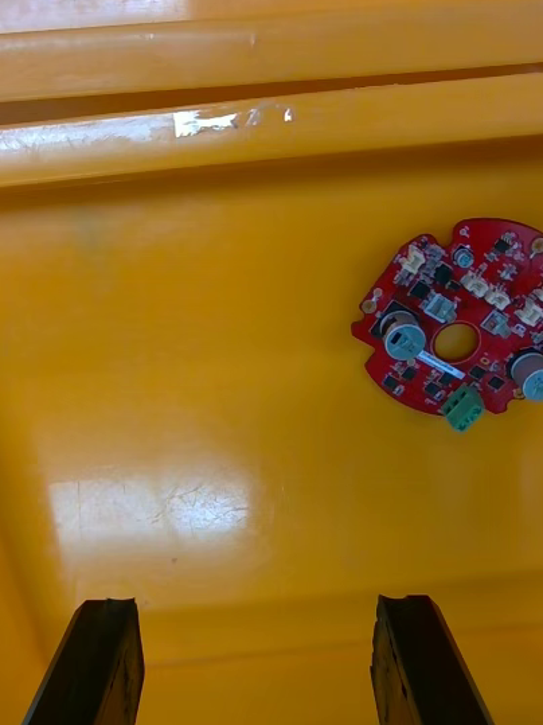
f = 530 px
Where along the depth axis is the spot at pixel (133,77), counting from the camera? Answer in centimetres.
13.3 centimetres.

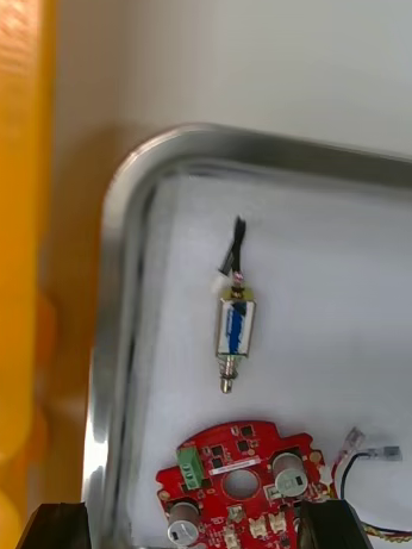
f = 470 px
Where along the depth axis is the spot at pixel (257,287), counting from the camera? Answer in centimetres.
21.9 centimetres.

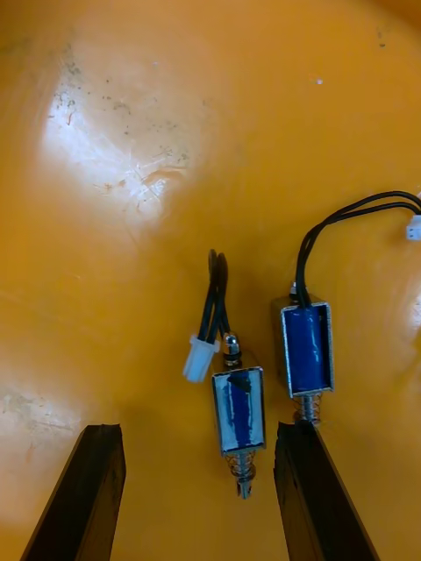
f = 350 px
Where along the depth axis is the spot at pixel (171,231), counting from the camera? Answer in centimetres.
11.3 centimetres.

